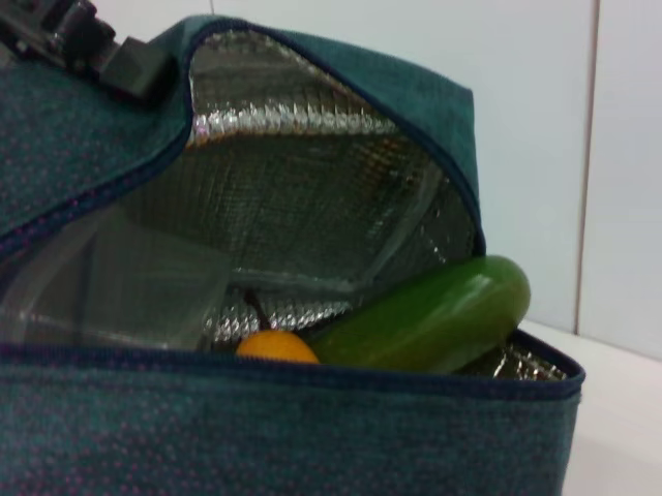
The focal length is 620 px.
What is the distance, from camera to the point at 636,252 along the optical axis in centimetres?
35.9

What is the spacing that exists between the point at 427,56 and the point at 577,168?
12.2cm

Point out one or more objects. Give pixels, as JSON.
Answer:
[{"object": "lunch box", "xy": [113, 284]}]

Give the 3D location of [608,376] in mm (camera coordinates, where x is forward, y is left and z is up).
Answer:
(389, -166, -78)

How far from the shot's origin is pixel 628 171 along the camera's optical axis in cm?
34.3

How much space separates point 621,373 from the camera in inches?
15.30

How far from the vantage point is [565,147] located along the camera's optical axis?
1.200ft

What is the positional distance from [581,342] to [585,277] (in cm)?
5.1

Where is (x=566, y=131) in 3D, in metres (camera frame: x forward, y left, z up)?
(0.362, -0.130, 0.068)

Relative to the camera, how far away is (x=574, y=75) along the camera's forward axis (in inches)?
13.62

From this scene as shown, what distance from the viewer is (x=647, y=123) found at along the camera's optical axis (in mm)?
327

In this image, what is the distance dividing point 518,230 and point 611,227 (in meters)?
0.06

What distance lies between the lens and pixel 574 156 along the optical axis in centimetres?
36.4

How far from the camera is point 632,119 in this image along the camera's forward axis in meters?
0.33
